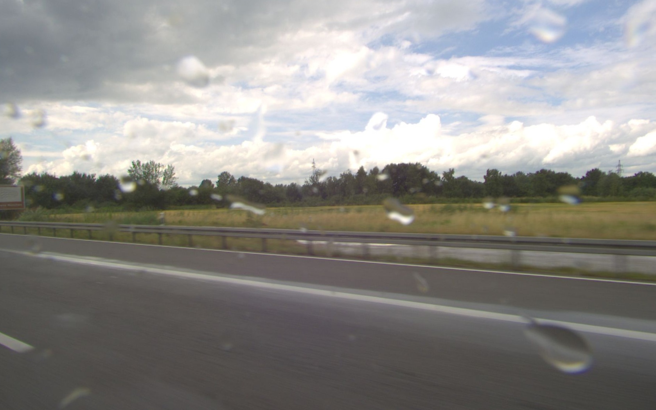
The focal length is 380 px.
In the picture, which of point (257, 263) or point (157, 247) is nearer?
point (257, 263)

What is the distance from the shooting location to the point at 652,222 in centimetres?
2501

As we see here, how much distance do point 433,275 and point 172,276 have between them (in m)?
5.52

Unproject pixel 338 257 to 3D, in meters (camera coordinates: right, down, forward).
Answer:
(0.29, 1.48, 11.23)

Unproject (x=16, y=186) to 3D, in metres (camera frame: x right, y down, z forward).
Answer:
(-32.53, -1.91, 39.32)

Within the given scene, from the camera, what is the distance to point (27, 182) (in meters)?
43.8

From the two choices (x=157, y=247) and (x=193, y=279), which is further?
(x=157, y=247)

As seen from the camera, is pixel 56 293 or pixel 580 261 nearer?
pixel 56 293

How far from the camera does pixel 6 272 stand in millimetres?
8702

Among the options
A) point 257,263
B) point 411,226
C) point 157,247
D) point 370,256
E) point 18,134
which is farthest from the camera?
point 18,134

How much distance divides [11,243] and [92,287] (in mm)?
11983

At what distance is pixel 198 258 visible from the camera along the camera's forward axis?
11.1m

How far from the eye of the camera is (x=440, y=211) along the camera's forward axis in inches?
1358

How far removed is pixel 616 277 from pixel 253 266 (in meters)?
8.27

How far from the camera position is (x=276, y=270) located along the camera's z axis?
8.96 meters

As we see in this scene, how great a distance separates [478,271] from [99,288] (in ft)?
25.5

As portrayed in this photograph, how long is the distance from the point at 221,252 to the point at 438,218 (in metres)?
20.9

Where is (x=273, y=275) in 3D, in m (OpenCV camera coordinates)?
(-1.17, 1.46, 8.22)

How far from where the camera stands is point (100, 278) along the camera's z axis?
7926 millimetres

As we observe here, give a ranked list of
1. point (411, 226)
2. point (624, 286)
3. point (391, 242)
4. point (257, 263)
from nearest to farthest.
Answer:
point (624, 286) → point (257, 263) → point (391, 242) → point (411, 226)

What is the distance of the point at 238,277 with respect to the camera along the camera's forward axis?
790cm

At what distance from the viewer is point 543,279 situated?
25.6ft

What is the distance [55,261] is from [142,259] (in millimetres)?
2384
